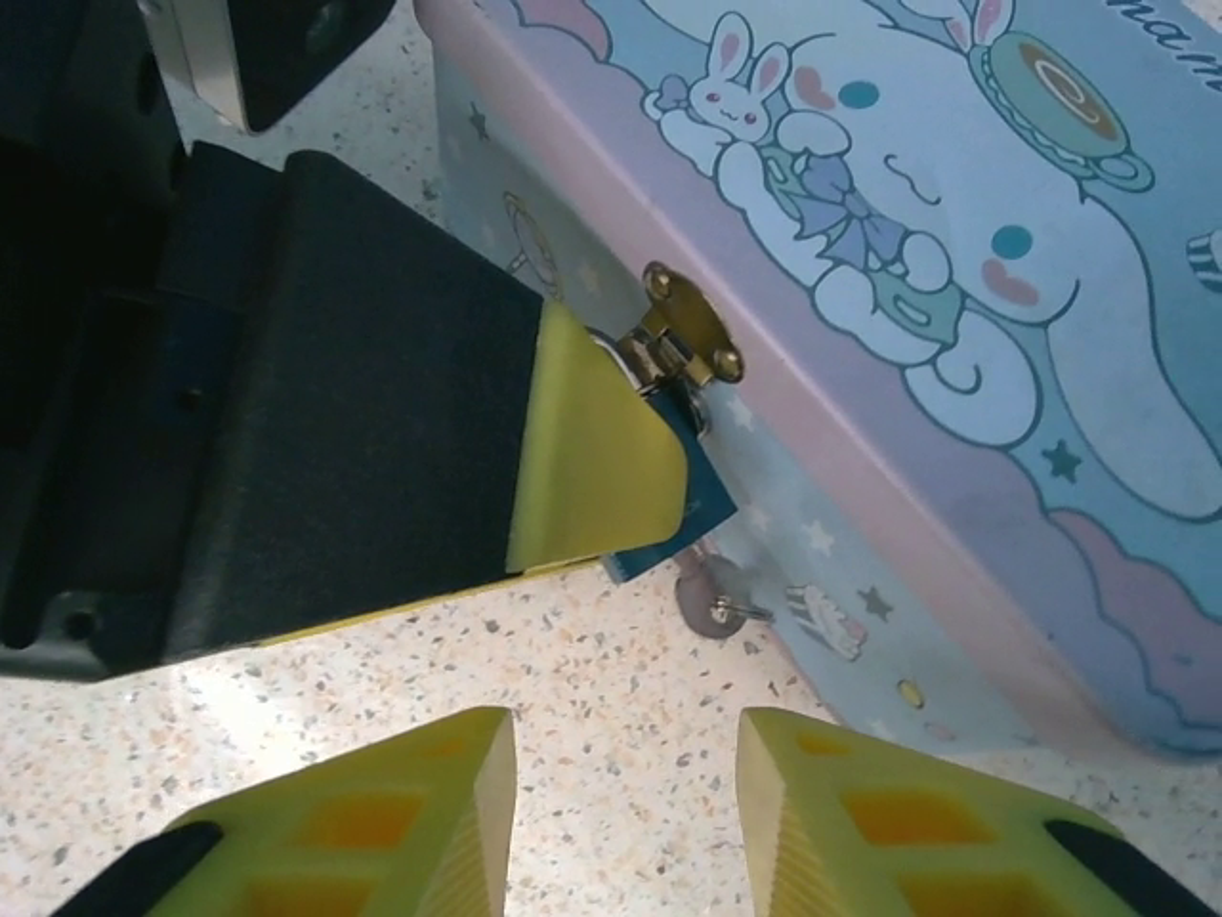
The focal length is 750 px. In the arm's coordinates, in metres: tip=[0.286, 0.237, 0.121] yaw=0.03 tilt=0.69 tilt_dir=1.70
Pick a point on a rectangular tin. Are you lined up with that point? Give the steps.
Rectangular tin: pixel (917, 232)
Where the gripper would land, going straight down: (657, 688)
Error right in the image: about 0.042 m
Error up in the image: about 0.068 m
Image right, in the arm's axes = (cos(yaw), sin(yaw)) = (cos(0.03), sin(0.03)) = (1.000, 0.030)
Image up, in the arm's axes = (-sin(yaw), cos(yaw)) = (-0.030, 1.000)
Move = error right * image right + error up * image up = 0.042 * (1.000, 0.030) + 0.068 * (-0.030, 1.000) = (0.040, 0.069) m
New position = tip + move = (0.286, 0.237) + (0.040, 0.069) = (0.326, 0.306) m
Distance to move = sqrt(0.040^2 + 0.069^2) = 0.080 m
Lined up (within 0.02 m)? 0.080 >= 0.02, so no
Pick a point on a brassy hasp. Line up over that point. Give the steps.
Brassy hasp: pixel (688, 344)
Where the gripper would land, going straight down: (657, 688)
Error right in the image: about 0.010 m
Error up in the image: about 0.058 m
Image right, in the arm's axes = (cos(yaw), sin(yaw)) = (cos(0.03), sin(0.03)) = (1.000, 0.030)
Image up, in the arm's axes = (-sin(yaw), cos(yaw)) = (-0.030, 1.000)
Move = error right * image right + error up * image up = 0.010 * (1.000, 0.030) + 0.058 * (-0.030, 1.000) = (0.008, 0.058) m
New position = tip + move = (0.286, 0.237) + (0.008, 0.058) = (0.294, 0.295) m
Distance to move = sqrt(0.008^2 + 0.058^2) = 0.059 m
Lined up to begin with (within 0.02 m)? 0.059 >= 0.02, so no
